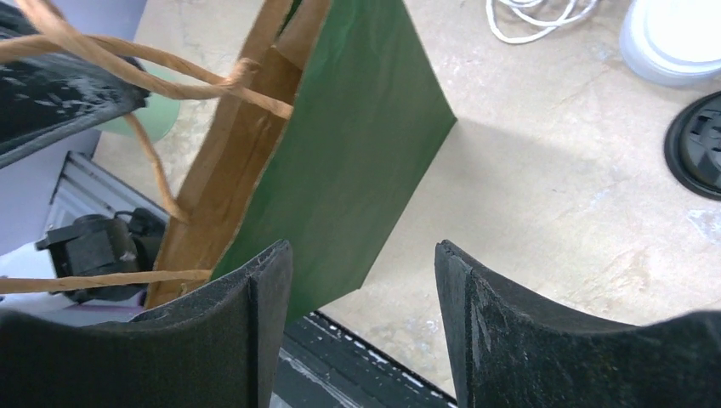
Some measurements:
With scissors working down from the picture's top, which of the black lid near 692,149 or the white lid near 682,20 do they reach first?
the white lid

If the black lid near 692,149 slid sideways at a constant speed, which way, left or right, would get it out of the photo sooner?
right

